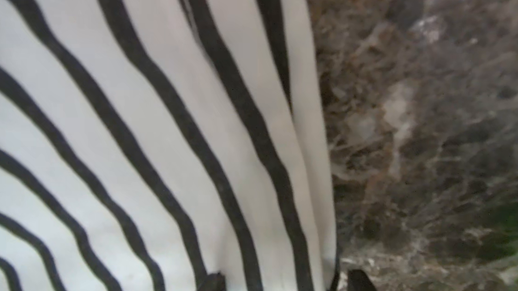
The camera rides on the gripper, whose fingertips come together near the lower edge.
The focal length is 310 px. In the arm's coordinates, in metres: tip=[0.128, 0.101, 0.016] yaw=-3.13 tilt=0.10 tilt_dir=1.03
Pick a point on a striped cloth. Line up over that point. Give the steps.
Striped cloth: pixel (85, 143)
Spot straight below the gripper: (288, 267)
Error right in the picture ≈ -0.053 m
Error up in the picture ≈ 0.044 m
Picture right, in the arm's axes = (cos(yaw), sin(yaw)) = (cos(-3.13), sin(-3.13)) = (-1.000, -0.012)
Picture up, in the arm's axes = (-sin(yaw), cos(yaw)) = (0.012, -1.000)
Move = error right × picture right + error up × picture up = -0.053 × (-1.000, -0.012) + 0.044 × (0.012, -1.000) = (0.054, -0.043) m
New position = tip + move = (0.128, 0.101) + (0.054, -0.043) = (0.182, 0.058) m
Distance to move = √(0.054² + (-0.043)²) = 0.069 m
Lined up to begin with (within 0.02 m)? 0.069 ≥ 0.02, so no
